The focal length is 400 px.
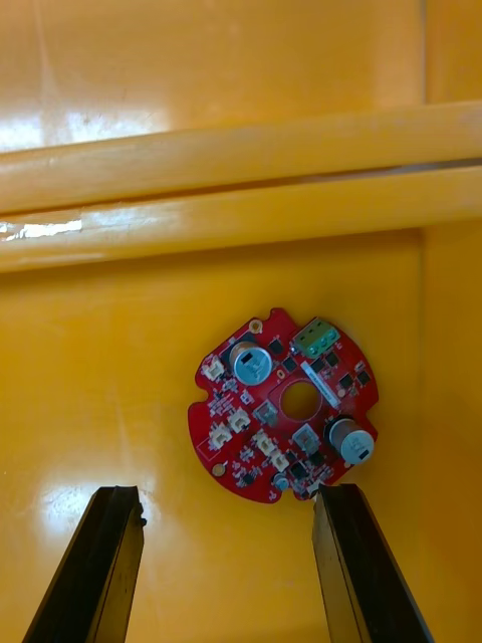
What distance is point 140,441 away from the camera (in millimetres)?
195

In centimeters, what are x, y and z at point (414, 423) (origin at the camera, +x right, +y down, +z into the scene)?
(9.3, 5.7, 19.9)

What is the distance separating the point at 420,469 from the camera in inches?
8.05

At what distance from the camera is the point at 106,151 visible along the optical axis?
105 mm

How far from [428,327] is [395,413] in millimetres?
47

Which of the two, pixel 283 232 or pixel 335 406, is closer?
pixel 283 232

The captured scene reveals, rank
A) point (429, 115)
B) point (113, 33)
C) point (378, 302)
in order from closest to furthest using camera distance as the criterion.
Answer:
point (429, 115) → point (113, 33) → point (378, 302)

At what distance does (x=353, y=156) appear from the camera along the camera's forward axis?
4.24 inches

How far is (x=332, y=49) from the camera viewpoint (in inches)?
6.26

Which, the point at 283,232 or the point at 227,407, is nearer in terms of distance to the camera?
the point at 283,232

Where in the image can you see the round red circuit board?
(263, 422)

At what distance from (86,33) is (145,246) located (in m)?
0.106

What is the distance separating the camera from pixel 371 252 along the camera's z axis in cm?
17.9

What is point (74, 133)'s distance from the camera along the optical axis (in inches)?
6.37

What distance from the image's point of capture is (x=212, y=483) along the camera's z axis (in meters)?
0.203

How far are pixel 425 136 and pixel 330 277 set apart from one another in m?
0.081

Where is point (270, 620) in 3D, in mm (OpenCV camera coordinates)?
(23, 178, 224)

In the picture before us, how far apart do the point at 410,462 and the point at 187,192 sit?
181mm
